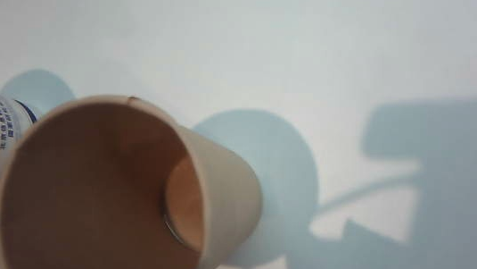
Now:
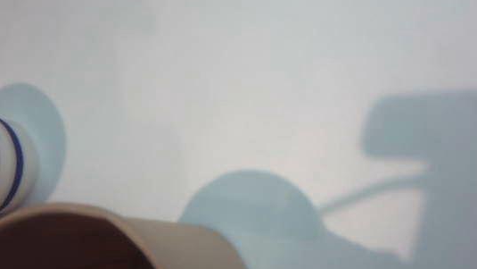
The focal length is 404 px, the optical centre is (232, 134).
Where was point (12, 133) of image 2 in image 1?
[32, 115]
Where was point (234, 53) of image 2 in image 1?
[238, 39]
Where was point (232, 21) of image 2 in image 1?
[235, 10]
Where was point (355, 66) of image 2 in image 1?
[345, 49]
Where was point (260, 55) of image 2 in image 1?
[261, 41]
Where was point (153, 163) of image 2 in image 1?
hidden
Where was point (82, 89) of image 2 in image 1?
[96, 74]
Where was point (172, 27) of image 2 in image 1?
[180, 16]
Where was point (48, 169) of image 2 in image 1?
hidden
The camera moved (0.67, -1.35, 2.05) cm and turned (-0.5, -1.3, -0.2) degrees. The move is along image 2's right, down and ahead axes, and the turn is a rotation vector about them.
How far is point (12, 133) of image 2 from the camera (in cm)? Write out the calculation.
In image 1: (32, 115)
Lens distortion: small
With the camera's turn undone = (32, 115) rotated by (0.5, 1.3, 0.2) degrees = (43, 111)
Parallax in x = 43 - 12 = 31 px
Pixels from centre = 43 - 232 = -189 px
Depth = (focal length × move right - pixels from centre × move ahead) / parallax = (404 × 0.67 - (-189) × 2.05) / 31 = (270.68 - (-387.45)) / 31 = 658.13 / 31 = 21.2 cm
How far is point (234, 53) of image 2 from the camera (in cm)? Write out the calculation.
In image 1: (238, 39)
Lens distortion: small
With the camera's turn undone = (238, 39) rotated by (0.5, 1.3, 0.2) degrees = (248, 35)
Parallax in y = 35 - 53 = -18 px
Pixels from centre = 35 - 134 = -99 px
Depth = (focal length × move down - pixels from centre × move ahead) / parallax = (404 × (-1.35) - (-99) × 2.05) / (-18) = (-545.4 - (-202.95)) / (-18) = -342.45 / (-18) = 19.0 cm
